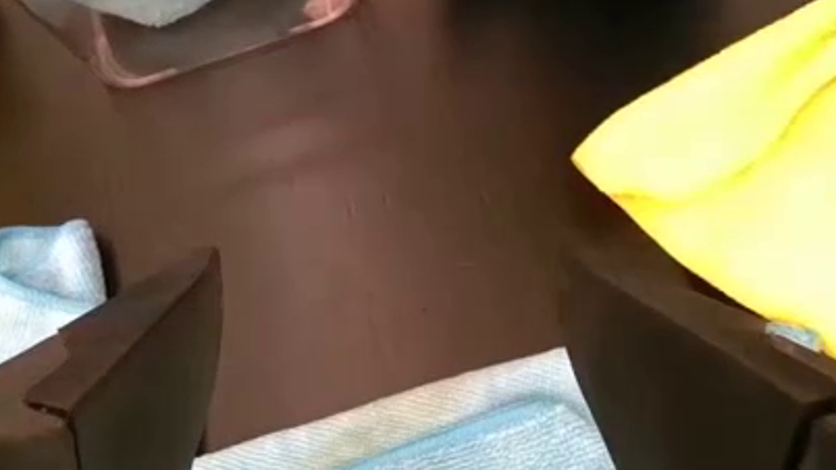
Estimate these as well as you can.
fingers-to-flat teal towel at (387, 458) vertical offset, gripper frame	Down: 116 millimetres.
